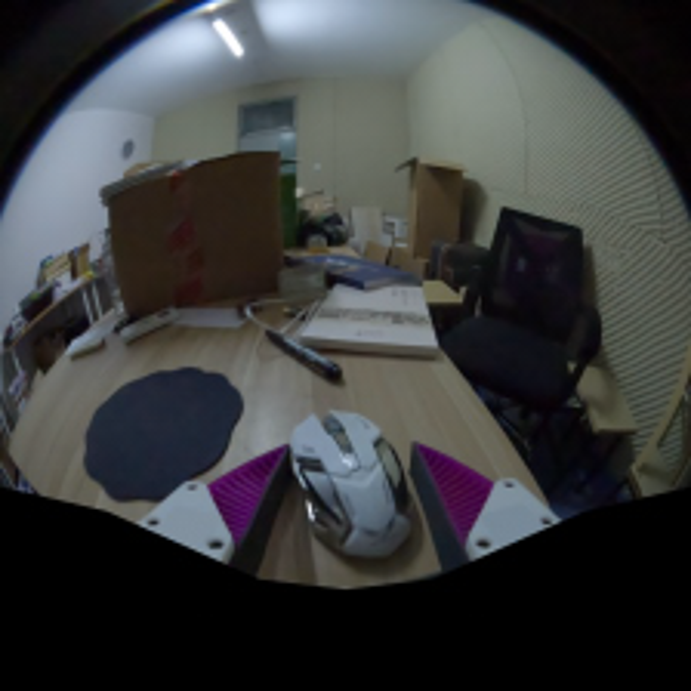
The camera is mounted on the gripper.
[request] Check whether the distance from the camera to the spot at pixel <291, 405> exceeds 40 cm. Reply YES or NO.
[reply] NO.
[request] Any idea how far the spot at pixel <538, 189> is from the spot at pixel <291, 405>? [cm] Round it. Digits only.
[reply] 171
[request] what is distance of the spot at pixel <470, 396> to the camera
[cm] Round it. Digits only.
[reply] 26
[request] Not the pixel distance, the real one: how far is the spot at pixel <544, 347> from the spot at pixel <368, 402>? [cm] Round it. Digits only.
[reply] 95
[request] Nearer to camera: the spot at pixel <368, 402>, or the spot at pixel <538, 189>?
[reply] spot at pixel <368, 402>
